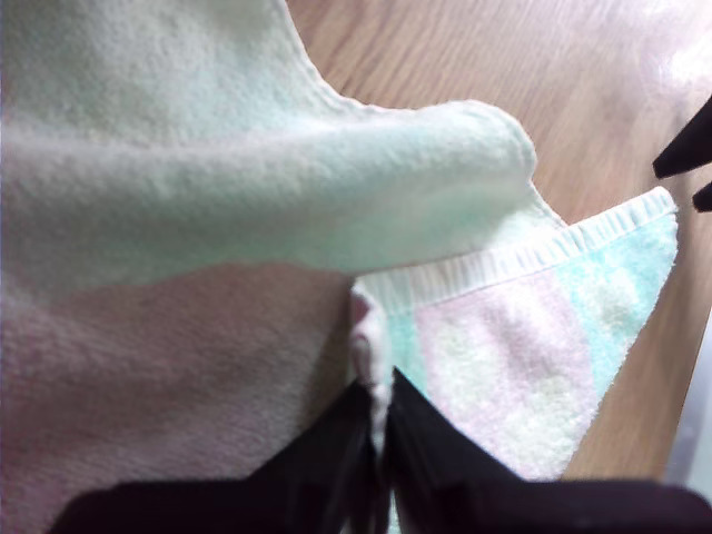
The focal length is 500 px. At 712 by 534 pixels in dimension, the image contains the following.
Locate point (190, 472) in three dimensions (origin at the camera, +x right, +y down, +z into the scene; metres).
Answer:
(-0.042, 0.048, 0.123)

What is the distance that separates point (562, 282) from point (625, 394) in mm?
85

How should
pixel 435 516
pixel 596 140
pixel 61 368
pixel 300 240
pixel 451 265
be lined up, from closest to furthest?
pixel 435 516, pixel 61 368, pixel 300 240, pixel 451 265, pixel 596 140

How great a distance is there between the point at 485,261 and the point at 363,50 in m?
0.086

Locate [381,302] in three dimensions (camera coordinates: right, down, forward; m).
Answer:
(0.005, 0.009, 0.158)

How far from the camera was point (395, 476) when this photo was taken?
10.8 centimetres

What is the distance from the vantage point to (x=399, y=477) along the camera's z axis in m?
0.104

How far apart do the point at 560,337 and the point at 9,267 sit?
0.180 metres

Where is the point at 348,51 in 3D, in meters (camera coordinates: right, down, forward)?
(-0.005, -0.071, 0.162)

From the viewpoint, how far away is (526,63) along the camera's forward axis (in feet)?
0.708

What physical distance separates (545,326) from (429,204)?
0.259 feet

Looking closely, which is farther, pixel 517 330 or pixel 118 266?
pixel 517 330

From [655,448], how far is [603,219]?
0.430 feet

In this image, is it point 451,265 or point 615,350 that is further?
point 615,350

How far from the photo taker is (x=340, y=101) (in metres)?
0.157

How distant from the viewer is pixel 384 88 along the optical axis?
0.170 meters

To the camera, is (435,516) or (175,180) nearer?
(435,516)

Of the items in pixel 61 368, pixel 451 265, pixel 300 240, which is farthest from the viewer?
pixel 451 265

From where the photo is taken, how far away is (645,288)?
0.737ft

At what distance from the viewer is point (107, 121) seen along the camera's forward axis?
0.390 ft

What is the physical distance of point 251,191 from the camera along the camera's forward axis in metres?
0.122

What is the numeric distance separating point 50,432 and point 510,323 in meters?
0.147

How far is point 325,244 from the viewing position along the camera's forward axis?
0.467 ft
